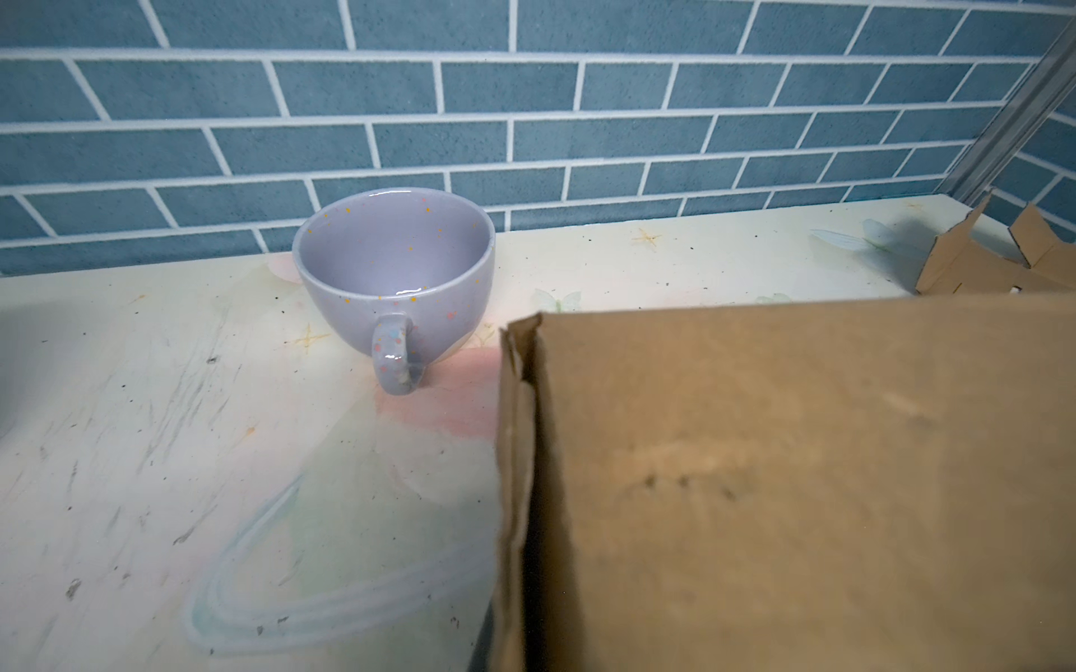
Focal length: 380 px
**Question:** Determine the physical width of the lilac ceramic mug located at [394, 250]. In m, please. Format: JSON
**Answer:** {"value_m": 0.121}

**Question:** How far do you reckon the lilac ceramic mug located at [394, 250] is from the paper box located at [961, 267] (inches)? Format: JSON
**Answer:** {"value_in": 18.9}

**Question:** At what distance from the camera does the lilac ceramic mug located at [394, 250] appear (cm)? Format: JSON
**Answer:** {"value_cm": 28.7}

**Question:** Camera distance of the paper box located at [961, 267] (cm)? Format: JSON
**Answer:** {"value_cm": 32.7}

